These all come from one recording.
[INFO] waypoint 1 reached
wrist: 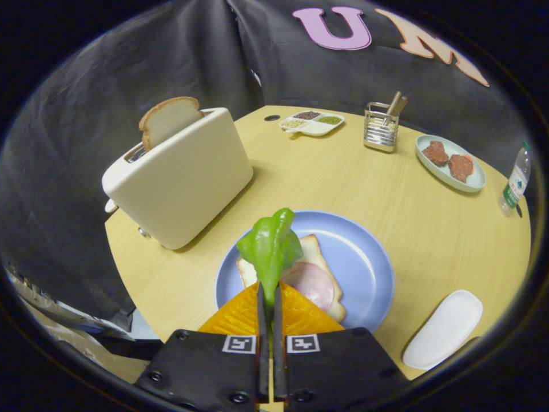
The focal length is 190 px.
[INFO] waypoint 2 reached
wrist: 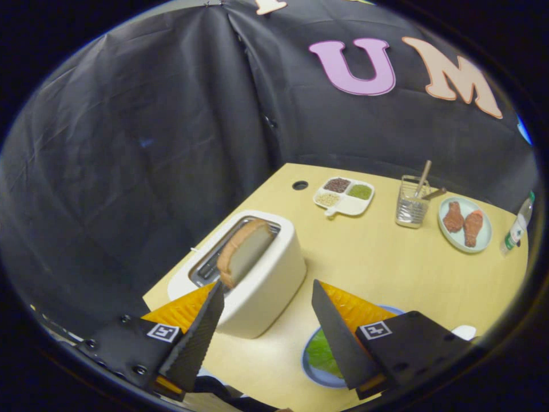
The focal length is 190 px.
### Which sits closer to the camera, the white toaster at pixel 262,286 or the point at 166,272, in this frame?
the white toaster at pixel 262,286

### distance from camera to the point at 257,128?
765 mm

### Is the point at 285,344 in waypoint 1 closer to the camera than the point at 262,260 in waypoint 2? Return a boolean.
true

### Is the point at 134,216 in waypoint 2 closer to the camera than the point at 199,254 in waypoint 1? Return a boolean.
false

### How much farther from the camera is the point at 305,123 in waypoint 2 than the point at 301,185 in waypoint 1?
399 mm

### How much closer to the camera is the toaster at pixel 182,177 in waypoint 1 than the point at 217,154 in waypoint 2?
485 mm

